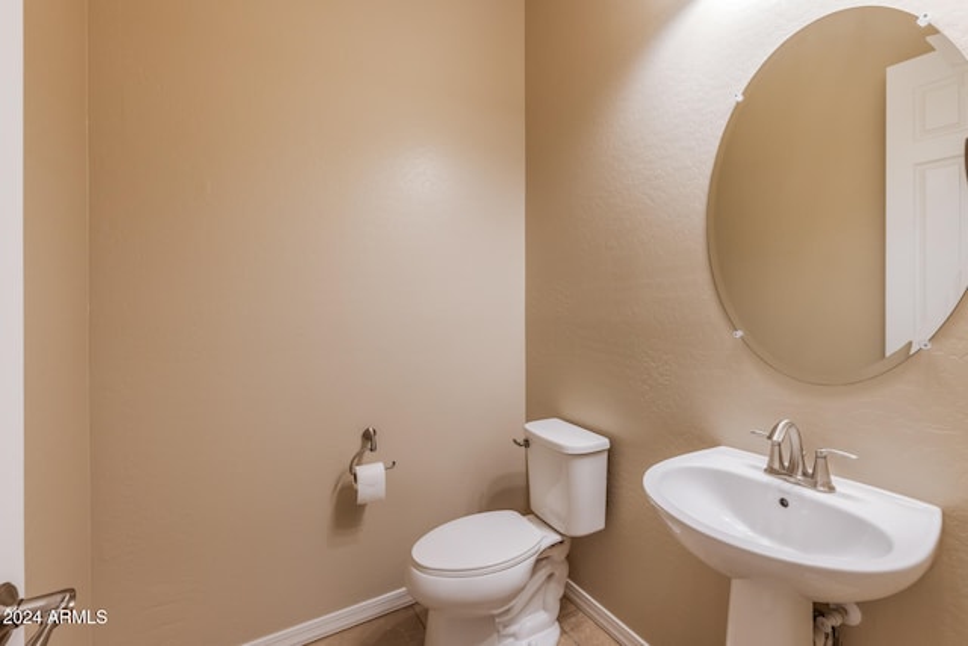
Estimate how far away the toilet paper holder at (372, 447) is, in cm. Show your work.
Endpoints: (369, 426), (387, 471)
Actual size ≈ 19.2 cm
Size in the image = √((387 − 369)² + (471 − 426)²) = 48 px
Focal length ≈ 420 px
Depth = focal length × actual size / size in the image = 420 × 19.2 / 48 = 168.0 cm
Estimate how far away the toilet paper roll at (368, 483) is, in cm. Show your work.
Endpoints: (370, 462), (370, 503)
Actual size ≈ 15.4 cm
Size in the image = 503 − 462 = 41 px
Depth = focal length × actual size / size in the image = 420 × 15.4 / 41 = 157.8 cm
